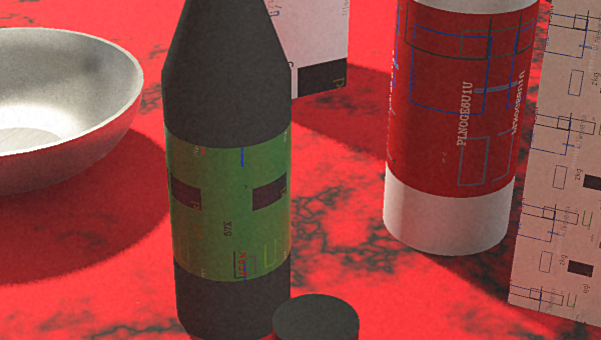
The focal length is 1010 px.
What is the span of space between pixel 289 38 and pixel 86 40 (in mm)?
141

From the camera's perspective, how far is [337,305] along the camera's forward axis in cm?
35.4

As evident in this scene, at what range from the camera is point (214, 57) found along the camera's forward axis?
17.26 inches

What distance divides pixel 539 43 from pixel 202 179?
457mm

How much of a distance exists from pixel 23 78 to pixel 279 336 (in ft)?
1.436

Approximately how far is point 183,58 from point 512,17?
0.565ft

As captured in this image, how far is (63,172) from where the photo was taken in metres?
0.599

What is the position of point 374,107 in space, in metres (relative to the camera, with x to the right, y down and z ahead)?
(0.054, -0.046, 0.734)

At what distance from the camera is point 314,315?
0.349 m

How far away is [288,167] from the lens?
485mm

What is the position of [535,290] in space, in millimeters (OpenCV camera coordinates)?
(124, 64, 531)

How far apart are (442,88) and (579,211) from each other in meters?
0.095

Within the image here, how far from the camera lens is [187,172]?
46.7 centimetres

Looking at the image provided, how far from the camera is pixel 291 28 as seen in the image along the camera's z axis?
0.713 meters

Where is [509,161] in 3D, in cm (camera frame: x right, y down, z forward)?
(11.7, -0.5, 56.1)

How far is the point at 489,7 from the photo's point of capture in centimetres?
50.0

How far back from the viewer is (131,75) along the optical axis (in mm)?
675
